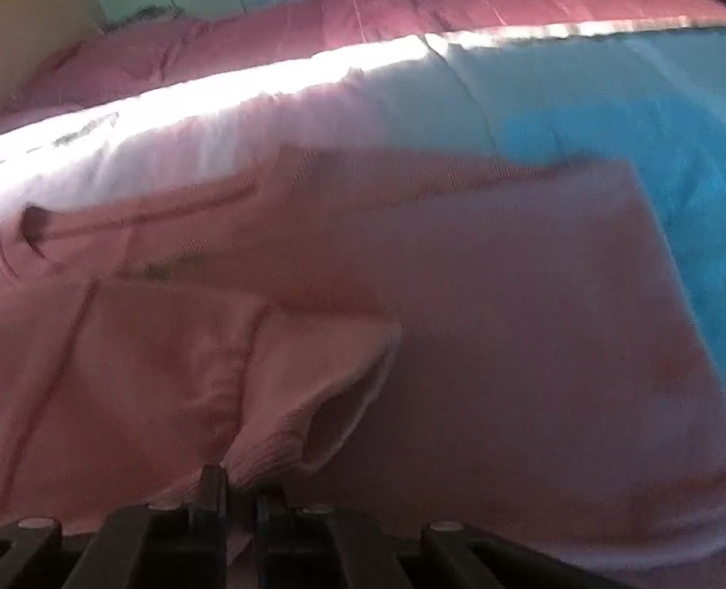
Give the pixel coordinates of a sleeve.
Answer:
(302, 391)

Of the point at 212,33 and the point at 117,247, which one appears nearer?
the point at 117,247

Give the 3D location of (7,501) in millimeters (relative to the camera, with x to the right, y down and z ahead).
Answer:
(-123, 72, 173)

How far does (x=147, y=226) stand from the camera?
34.4cm

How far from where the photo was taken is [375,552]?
8.3 centimetres

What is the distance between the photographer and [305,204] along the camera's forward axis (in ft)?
1.065

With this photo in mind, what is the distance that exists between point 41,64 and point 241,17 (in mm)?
679

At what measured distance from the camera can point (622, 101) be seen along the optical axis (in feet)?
1.223

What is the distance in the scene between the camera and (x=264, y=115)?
42.0 cm

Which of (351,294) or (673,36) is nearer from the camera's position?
(351,294)

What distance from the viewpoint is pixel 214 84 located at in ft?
1.563

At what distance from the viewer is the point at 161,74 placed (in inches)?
56.04

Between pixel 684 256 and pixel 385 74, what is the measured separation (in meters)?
0.268

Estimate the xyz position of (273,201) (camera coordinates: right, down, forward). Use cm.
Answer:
(-4.9, -5.3, 33.3)

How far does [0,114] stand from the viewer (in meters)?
1.368

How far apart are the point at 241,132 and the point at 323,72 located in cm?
9.6

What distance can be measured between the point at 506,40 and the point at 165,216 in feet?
1.021
